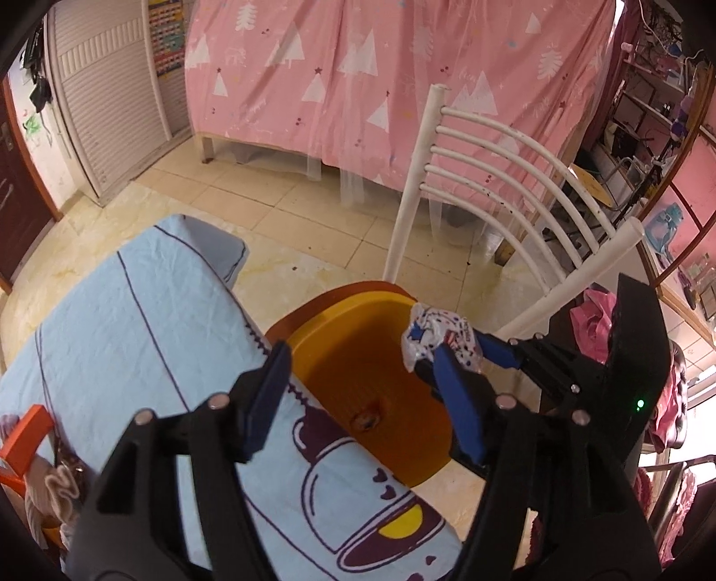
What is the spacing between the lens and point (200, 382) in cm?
16.3

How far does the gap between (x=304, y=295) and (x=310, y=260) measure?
0.172m

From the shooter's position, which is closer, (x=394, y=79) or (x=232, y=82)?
(x=394, y=79)

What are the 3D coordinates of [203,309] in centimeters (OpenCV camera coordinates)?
(-12.7, 2.2, 19.4)

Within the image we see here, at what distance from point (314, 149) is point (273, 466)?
1275 millimetres

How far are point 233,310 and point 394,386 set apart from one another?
33.5 centimetres

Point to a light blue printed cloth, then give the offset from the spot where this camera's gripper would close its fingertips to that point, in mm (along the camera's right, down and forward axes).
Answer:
[134, 321], offset (-198, -1, 47)

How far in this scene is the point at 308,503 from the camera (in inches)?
5.00

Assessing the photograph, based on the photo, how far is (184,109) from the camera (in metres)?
1.566

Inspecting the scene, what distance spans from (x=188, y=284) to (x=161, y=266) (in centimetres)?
4.3

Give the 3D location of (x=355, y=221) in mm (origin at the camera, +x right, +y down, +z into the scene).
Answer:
(-33, -302, 1325)

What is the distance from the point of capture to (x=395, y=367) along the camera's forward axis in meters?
0.455

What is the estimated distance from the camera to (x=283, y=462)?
0.464 feet

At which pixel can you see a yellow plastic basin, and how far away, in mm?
(381,357), 453 mm

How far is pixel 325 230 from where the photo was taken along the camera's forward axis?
1274mm

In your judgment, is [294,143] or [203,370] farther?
[294,143]

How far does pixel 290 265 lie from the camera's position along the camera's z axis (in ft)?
3.756

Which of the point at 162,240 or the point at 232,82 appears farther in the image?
the point at 232,82

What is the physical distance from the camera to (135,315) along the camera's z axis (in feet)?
0.593

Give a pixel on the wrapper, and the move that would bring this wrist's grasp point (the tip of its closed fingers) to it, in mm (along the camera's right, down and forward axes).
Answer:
[430,333], offset (47, 0, 54)
